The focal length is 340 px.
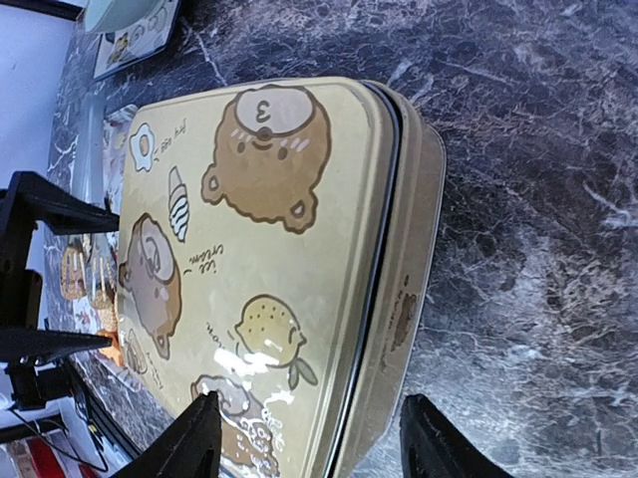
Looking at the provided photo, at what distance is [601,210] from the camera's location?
0.11 meters

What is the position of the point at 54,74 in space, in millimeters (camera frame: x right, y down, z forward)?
(-571, -370, 552)

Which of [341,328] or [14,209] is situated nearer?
[341,328]

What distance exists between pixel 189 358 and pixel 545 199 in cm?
18.0

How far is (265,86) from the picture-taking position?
0.388 ft

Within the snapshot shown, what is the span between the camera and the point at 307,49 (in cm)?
18.8

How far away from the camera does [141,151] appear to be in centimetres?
18.1

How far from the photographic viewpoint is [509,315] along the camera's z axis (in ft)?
0.43

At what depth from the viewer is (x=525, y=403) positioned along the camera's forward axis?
126mm

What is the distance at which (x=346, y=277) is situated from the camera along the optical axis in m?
0.10

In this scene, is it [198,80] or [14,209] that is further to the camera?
[198,80]

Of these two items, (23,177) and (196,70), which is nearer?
(23,177)

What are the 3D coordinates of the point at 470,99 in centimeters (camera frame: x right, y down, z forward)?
(7.5, -6.6, 13.9)

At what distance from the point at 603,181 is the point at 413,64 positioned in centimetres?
10.7

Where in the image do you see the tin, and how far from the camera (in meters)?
(279,248), 0.116 meters

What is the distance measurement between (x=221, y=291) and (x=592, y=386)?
17.3cm

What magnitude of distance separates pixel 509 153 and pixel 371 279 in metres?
0.09

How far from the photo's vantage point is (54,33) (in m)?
0.52
